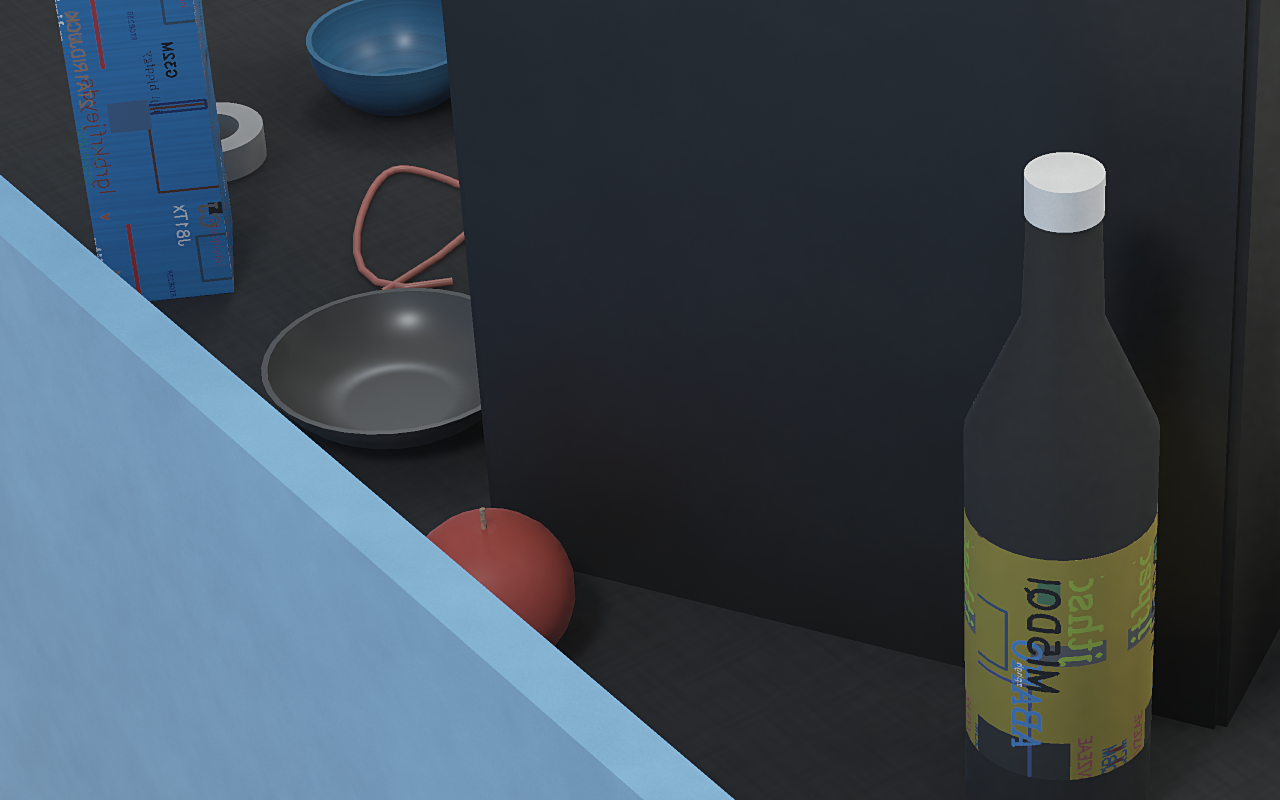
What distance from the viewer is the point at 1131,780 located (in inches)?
56.56

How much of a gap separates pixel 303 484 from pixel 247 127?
2.765 ft

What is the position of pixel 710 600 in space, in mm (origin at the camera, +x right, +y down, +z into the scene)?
(32, 91, 1596)

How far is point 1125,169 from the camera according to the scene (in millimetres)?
1374

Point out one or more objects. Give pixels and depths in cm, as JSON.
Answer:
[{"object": "bowl", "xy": [379, 368], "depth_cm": 176.9}]

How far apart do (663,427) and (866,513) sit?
0.324ft

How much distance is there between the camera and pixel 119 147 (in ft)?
5.870

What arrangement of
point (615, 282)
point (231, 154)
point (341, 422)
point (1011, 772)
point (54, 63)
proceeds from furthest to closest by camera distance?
1. point (54, 63)
2. point (231, 154)
3. point (341, 422)
4. point (615, 282)
5. point (1011, 772)

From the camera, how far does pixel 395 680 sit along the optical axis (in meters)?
1.119

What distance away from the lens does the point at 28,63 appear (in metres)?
2.070

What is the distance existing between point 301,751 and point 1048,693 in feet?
1.094

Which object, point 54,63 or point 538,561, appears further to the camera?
point 54,63

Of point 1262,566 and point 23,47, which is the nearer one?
point 1262,566

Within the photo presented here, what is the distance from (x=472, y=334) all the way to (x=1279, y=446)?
1.489 ft

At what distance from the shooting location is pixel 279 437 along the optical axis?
115.9 centimetres

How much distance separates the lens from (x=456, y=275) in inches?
72.69

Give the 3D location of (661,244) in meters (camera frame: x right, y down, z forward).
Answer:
(0.009, -0.066, 1.498)

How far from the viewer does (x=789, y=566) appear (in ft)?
5.129
